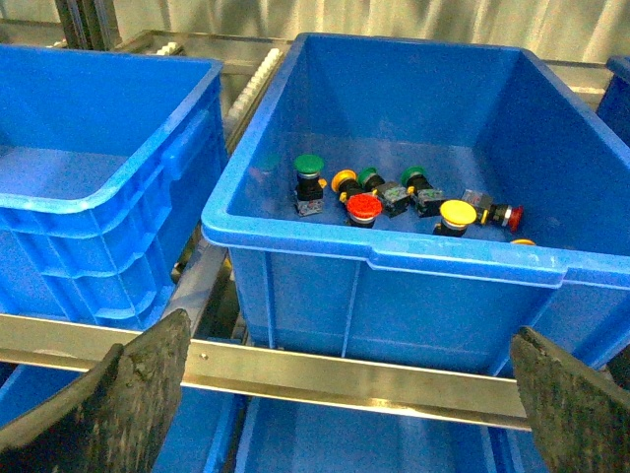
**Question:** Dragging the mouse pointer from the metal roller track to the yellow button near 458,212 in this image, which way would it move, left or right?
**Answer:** right

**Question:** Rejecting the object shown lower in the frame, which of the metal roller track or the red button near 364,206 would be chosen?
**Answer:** the red button

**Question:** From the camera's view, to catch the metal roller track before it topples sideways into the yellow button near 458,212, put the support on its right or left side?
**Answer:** right

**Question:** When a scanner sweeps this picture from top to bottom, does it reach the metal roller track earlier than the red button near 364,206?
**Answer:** no

